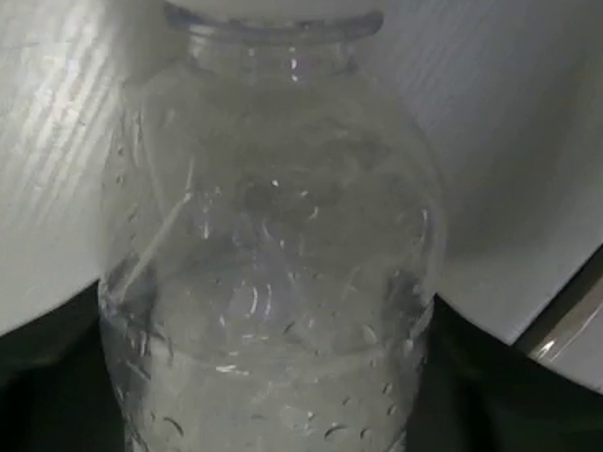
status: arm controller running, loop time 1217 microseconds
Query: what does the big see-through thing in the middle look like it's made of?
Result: it looks like clear plastic.
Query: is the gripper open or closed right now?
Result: it looks at least partly open, with the dark fingers apart on either side of the bottle.
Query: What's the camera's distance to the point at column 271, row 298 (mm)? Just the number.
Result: 106
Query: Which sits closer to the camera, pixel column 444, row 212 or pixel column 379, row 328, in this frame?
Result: pixel column 379, row 328
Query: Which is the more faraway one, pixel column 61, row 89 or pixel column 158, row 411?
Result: pixel column 61, row 89
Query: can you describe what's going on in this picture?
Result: a clear, see-through bottle fills most of the view, with droplets or bubbles showing on it. there are dark, blurry shapes on both sides near the bottom, and a pale grey surface with faint streaks behind it.
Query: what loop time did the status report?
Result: 1217 microseconds
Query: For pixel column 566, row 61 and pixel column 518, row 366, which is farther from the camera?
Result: pixel column 566, row 61
